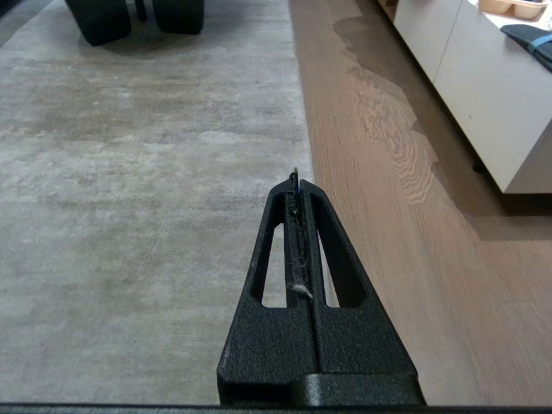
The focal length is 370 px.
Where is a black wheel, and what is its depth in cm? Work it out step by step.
Location: (173, 20)
Endpoints: (156, 17), (203, 17)
Apparent size = 203 - 156 = 47 px
Physical size: about 23.7 cm
Distance = focal length * physical size / apparent size = 370 * 23.7 / 47 = 186.6 cm
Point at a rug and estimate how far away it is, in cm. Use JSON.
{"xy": [91, 165], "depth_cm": 118.4}
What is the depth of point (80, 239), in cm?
98.8
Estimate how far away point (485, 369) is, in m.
0.766
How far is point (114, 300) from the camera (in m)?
0.871
